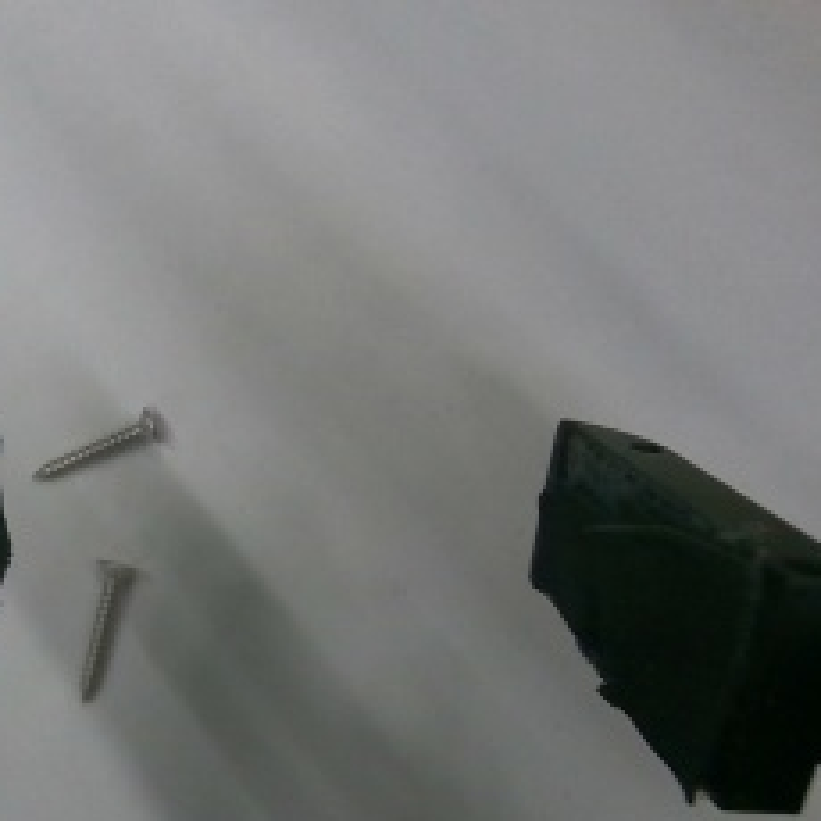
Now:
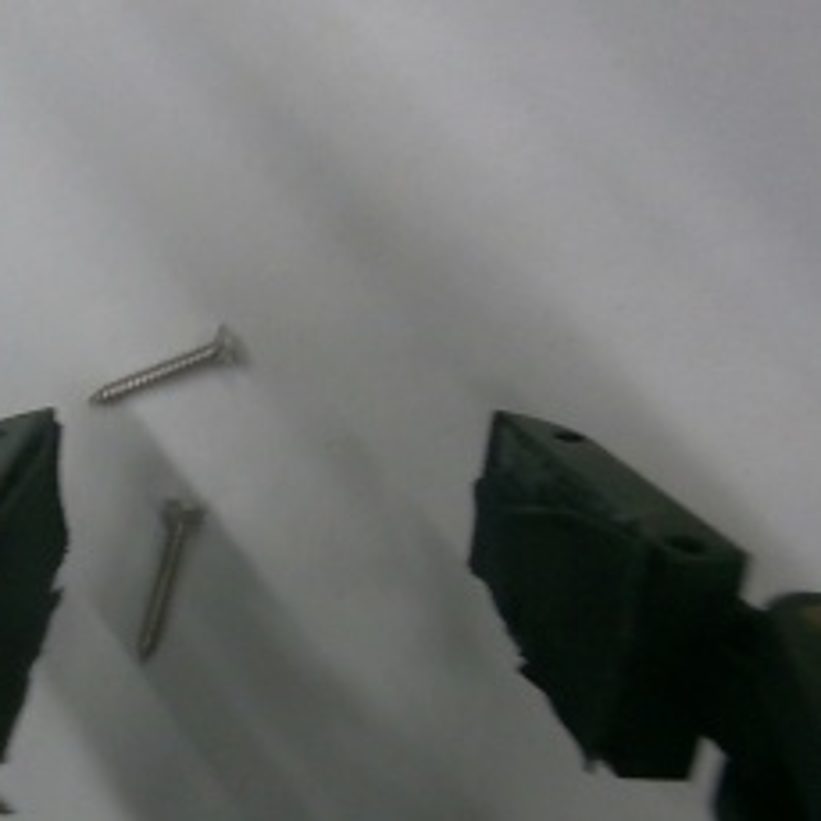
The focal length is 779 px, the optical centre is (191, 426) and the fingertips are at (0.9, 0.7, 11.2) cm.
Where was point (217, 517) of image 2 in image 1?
[148, 574]
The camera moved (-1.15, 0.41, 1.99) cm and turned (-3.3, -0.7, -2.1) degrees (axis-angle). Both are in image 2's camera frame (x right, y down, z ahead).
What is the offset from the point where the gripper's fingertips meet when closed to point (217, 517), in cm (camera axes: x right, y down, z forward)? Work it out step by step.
In image 1: (148, 574)
Lens distortion: small
Corrected for the turn = (148, 574) rotated by (3.3, 0.7, 2.1) degrees = (153, 526)
Parallax in x = 153 - 217 = -64 px
Pixels from centre = 153 - 191 = -38 px
Depth = (focal length * move right - pixels from centre * move ahead) / parallax = (779 * (-1.15) - (-38) * 1.99) / (-64) = (-895.85 - (-75.62)) / (-64) = -820.23 / (-64) = 12.8 cm
Right of the camera = (x - centre x) * depth / focal length = (217 - 191) * 12.8 / 779 = 0.4 cm
Down from the camera = (y - centre y) * depth / focal length = (517 - 426) * 12.8 / 779 = 1.5 cm
From the fingertips = (right, down, depth) - fingertips = (0.4, 1.5, 12.8) - (0.9, 0.7, 11.2) = (-0.5, 0.8, 1.6) cm
Would the fingertips close on that exact spot? maybe
